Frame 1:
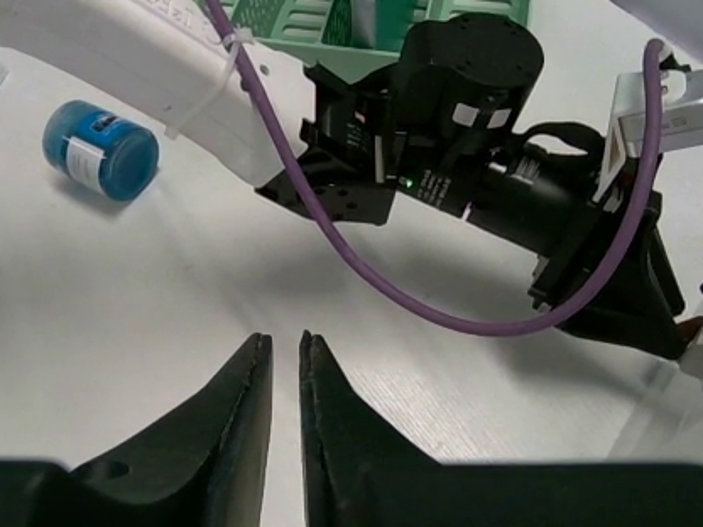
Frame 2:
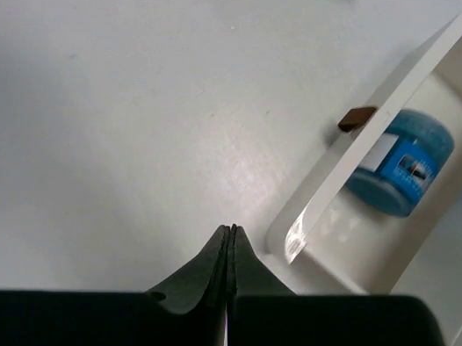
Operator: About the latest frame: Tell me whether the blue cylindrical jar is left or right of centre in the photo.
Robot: right
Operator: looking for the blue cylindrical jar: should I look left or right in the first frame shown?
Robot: left
